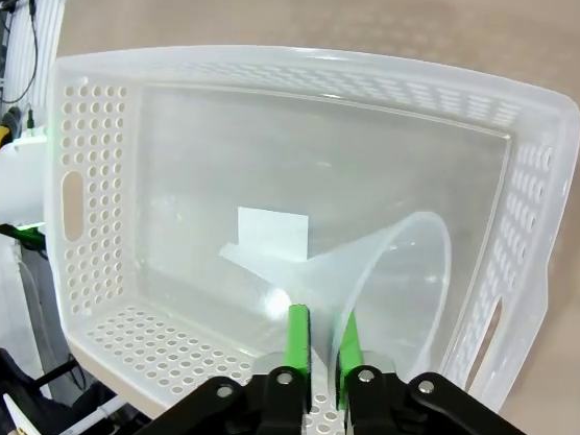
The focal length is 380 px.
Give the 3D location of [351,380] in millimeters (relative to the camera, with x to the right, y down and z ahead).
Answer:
(17, 46, 100)

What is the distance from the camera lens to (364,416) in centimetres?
8.3

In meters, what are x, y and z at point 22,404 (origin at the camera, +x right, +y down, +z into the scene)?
(-1.408, 0.940, 1.434)

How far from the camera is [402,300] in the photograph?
199 mm

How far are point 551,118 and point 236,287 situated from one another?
221 mm

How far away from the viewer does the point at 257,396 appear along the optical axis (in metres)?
0.098

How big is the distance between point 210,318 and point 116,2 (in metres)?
0.283

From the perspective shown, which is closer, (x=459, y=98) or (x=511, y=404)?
(x=459, y=98)

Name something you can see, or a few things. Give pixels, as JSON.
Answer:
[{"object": "clear funnel", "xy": [390, 280]}]

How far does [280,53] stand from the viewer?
13.9cm

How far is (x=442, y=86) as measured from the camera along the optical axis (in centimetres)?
11.9

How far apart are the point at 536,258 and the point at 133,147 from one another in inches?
11.08

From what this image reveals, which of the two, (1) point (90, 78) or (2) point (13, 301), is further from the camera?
(2) point (13, 301)

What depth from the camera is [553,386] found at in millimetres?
175

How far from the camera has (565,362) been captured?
17.0 cm

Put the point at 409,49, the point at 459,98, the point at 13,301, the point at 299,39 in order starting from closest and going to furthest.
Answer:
the point at 459,98 < the point at 409,49 < the point at 299,39 < the point at 13,301

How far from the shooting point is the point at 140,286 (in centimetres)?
31.5

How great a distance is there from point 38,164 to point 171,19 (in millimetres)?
388
